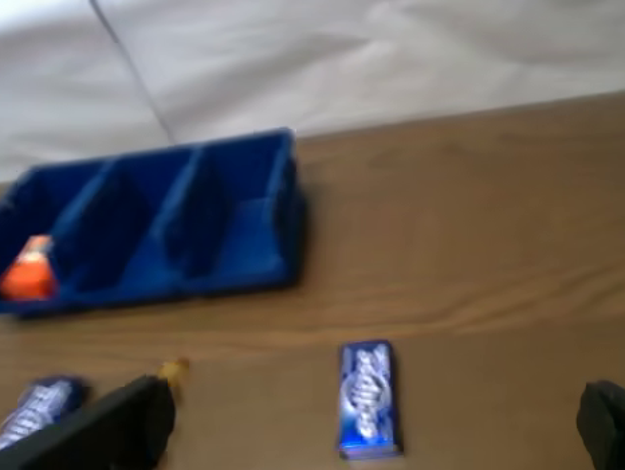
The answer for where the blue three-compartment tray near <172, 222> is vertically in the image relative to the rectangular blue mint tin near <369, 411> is up.
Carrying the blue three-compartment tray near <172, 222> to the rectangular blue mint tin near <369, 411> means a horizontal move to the right in the frame.
